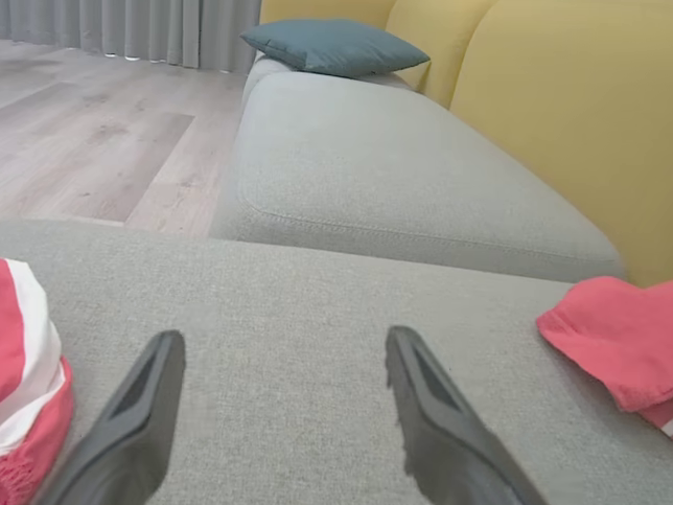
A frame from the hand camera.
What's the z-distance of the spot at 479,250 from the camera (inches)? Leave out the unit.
26.3
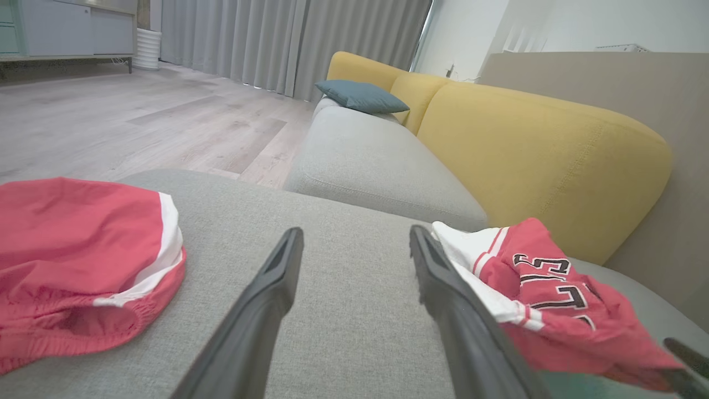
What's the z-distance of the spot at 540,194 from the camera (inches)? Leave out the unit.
25.8
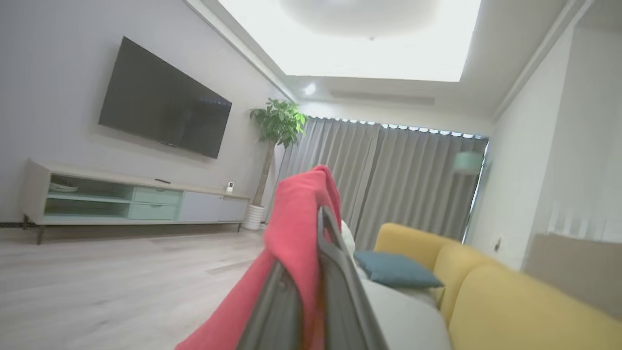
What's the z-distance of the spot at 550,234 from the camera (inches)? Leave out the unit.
45.7
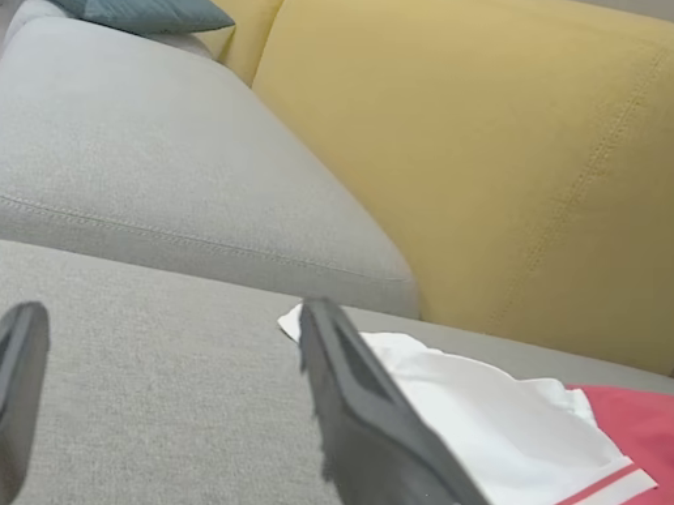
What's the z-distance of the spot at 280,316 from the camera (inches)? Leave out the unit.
18.6
